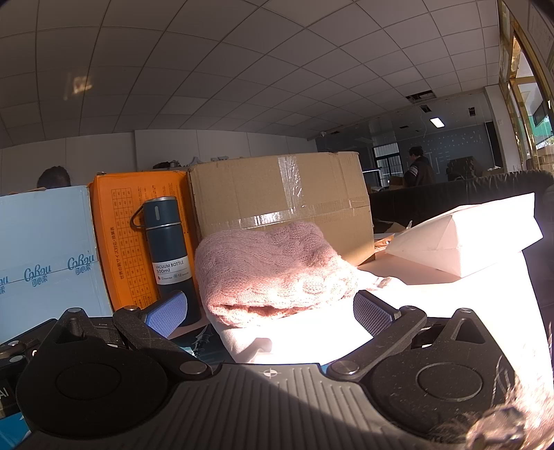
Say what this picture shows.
It shows a gripper's view of a dark bottle, several boxes, a fuzzy pink item and some white material in a room with a tiled ceiling.

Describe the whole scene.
A dark bottle stands in front of an orange box, with a light blue box to its left and a brown cardboard box to its right. A fuzzy pink item and some white material lie in front of the cardboard, and black gripper parts fill the lower edge of the view. Behind them is a room with a tiled ceiling, and a person is visible in the background at the right.

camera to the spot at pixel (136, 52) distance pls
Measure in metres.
Roughly 1.77 m

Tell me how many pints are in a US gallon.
Eight pints

